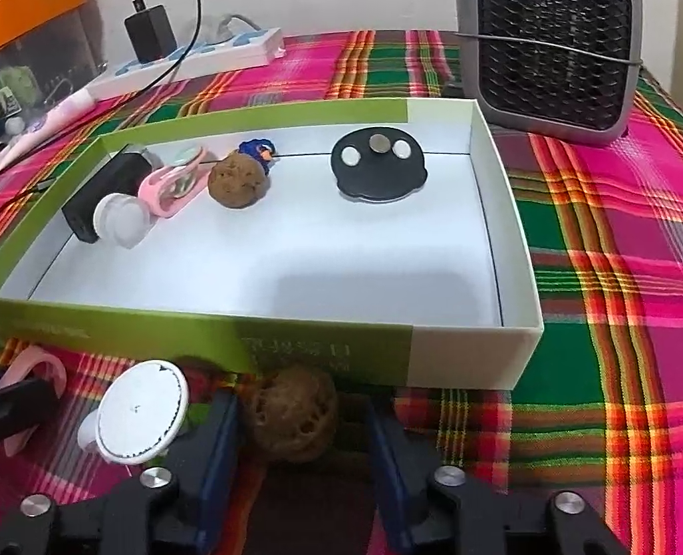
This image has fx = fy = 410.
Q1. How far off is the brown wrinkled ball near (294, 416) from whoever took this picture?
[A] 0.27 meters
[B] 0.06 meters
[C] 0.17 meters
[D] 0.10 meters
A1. D

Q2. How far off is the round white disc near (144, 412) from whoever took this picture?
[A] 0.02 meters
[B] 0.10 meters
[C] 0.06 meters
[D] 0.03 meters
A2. B

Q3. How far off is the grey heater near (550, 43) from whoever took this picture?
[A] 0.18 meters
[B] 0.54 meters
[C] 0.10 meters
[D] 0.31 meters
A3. A

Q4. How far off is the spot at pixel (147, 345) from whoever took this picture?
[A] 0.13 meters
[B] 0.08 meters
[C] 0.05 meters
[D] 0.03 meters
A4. A

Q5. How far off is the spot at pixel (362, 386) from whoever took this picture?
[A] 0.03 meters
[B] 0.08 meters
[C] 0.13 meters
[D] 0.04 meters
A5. C

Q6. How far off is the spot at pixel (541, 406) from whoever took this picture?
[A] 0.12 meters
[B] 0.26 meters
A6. A

